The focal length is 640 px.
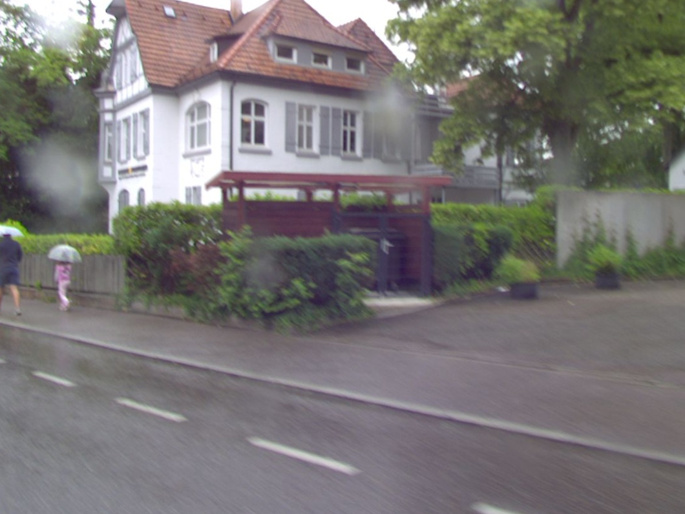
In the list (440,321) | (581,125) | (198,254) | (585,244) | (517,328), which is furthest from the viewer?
(581,125)

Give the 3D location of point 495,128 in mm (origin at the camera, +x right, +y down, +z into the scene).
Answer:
(5161, -4231, 21794)

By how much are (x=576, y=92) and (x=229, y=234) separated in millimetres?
16947

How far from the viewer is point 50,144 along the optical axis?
35177 mm

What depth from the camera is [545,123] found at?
79.0 ft

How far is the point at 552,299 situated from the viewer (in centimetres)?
1236

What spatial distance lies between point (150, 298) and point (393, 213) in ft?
16.4

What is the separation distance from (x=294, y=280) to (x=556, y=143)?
16256 millimetres

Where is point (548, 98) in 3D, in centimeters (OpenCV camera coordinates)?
(763, -570, 2388)

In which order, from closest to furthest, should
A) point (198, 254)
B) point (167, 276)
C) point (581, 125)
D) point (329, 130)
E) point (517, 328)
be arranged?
point (517, 328)
point (198, 254)
point (167, 276)
point (581, 125)
point (329, 130)

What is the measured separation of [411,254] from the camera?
13572mm

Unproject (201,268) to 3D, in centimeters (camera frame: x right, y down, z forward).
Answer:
(-244, 20, 1112)

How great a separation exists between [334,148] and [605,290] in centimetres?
1570

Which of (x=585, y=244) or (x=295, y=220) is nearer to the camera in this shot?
(x=295, y=220)

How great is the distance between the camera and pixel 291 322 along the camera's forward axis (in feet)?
31.9

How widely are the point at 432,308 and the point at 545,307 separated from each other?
6.51 feet

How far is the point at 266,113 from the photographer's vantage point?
84.2ft

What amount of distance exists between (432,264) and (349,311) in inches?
111

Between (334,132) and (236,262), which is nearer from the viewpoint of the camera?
(236,262)

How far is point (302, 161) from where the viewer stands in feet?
87.3

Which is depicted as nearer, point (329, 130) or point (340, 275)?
point (340, 275)

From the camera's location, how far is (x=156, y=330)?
34.2 ft

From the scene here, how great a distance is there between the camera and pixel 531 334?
8.84 m
